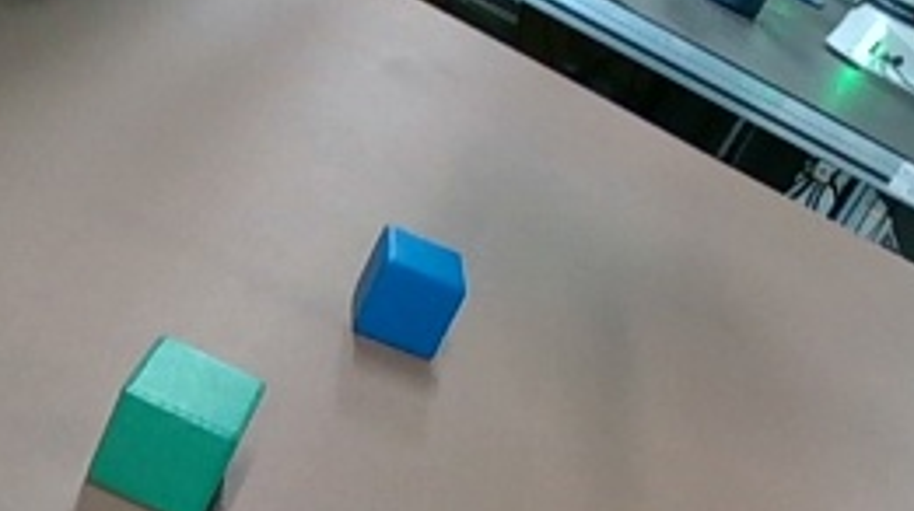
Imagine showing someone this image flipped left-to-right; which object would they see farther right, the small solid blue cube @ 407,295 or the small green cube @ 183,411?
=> the small green cube
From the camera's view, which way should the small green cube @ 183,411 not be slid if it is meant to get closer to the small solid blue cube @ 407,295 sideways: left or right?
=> left
